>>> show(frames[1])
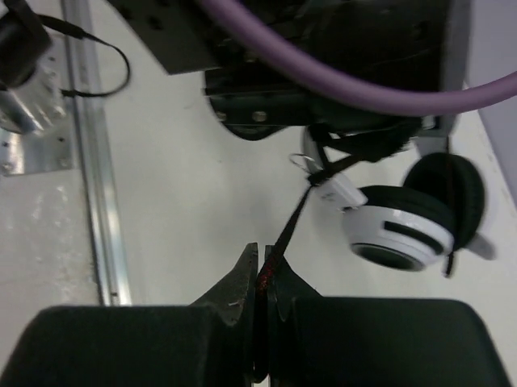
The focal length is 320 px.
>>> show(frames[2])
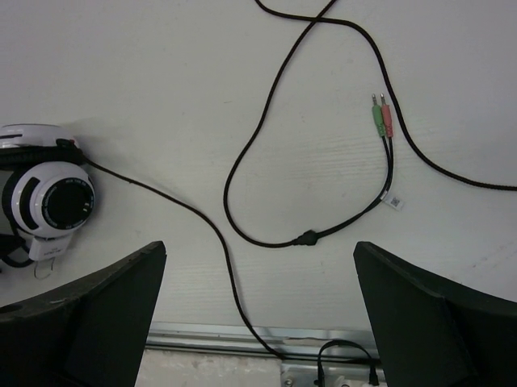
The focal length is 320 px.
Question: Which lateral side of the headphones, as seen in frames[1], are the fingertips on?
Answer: left

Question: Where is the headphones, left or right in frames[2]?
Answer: left

